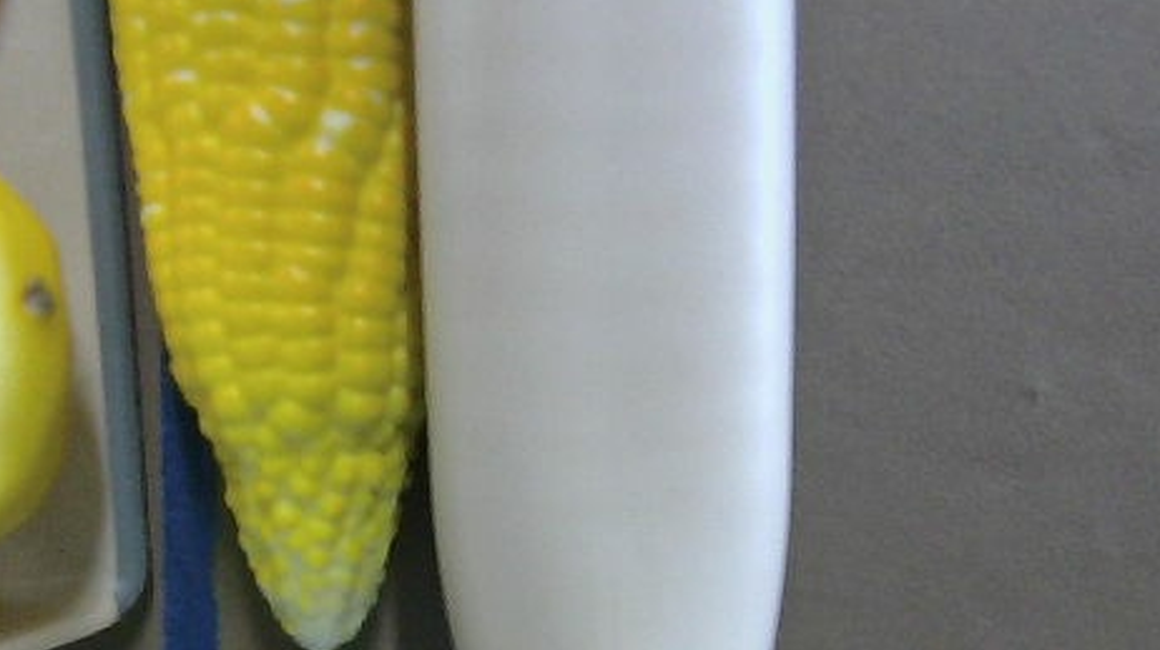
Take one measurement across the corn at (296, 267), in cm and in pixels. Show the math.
Physical size ≈ 3.5 cm
Edge pixels: (151, 273), (407, 263)
Size in pixels = sqrt((407 - 151)^2 + (273 - 263)^2) = 256 px
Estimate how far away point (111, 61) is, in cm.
18.3
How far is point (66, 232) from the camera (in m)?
0.183
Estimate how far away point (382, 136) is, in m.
0.144
